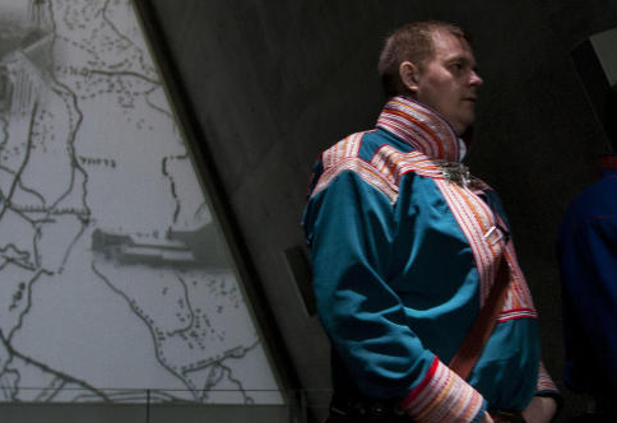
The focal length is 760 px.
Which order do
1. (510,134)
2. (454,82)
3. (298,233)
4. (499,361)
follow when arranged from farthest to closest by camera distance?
(298,233)
(510,134)
(454,82)
(499,361)

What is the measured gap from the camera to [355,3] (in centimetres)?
268

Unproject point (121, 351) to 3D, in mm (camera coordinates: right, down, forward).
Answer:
(-1127, 842, 4520)

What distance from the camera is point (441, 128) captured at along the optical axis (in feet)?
3.59

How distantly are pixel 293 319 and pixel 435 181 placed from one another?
3.62 m

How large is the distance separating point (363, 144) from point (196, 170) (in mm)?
4012

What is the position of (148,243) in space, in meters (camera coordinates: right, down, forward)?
(-1.01, 0.20, 4.72)

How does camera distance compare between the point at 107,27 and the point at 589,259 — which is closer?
the point at 589,259

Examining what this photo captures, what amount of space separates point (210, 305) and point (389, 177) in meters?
3.89

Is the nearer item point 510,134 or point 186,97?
point 510,134

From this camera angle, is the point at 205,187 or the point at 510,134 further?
the point at 205,187

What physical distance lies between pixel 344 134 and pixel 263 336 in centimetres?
208

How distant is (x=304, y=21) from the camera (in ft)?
10.0

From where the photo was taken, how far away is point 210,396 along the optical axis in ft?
15.2

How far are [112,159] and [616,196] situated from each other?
3923 millimetres

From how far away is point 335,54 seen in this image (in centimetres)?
296

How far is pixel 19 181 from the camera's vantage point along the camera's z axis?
14.9ft

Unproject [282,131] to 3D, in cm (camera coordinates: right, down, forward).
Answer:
(-13, -39, 374)

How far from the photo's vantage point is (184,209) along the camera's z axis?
4871 mm

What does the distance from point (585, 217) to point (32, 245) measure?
382 centimetres

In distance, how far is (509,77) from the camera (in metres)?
2.11

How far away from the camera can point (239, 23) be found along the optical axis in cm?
371

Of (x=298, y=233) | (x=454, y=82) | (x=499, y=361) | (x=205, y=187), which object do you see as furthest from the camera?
(x=205, y=187)
